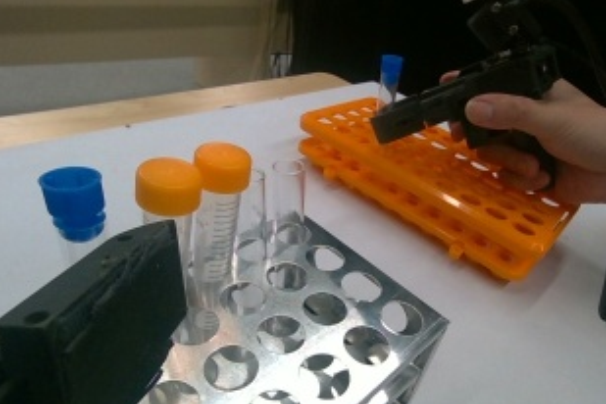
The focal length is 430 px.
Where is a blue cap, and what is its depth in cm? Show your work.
Location: (71, 183)
Opposite edges: (68, 166), (76, 242)
Apparent span = sqrt((76 - 68)**2 + (242 - 166)**2) = 76 px
Real span ~ 2.3 cm
Depth = focal length * real span / apparent span = 430 * 2.3 / 76 = 13.0 cm
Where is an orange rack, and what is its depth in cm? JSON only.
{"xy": [499, 224], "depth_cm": 31.4}
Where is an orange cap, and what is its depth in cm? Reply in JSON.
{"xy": [169, 183], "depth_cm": 13.6}
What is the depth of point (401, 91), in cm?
138.6
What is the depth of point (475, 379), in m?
0.258
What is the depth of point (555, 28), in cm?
100.5
